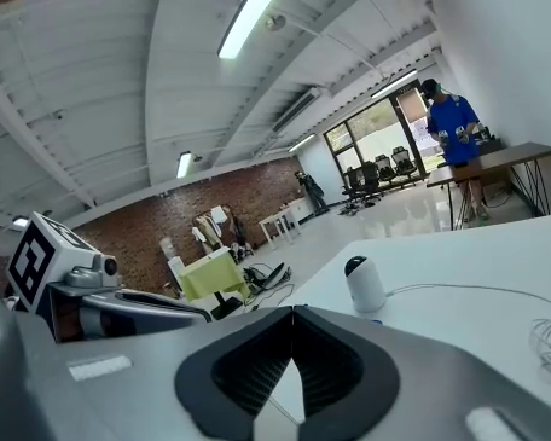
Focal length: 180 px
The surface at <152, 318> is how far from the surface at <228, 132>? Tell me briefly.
roughly 411 centimeters
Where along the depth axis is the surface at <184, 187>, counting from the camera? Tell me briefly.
Close to 455 centimeters.
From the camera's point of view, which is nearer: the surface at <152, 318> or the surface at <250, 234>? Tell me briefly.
The surface at <152, 318>, it seems.
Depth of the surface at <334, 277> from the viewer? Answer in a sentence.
I'd say 54 centimeters.
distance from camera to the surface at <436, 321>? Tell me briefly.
21 centimeters from the camera.
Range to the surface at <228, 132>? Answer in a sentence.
The camera is 363 centimeters from the surface at <228, 132>.
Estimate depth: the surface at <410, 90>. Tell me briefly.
Somewhere near 326 centimeters.
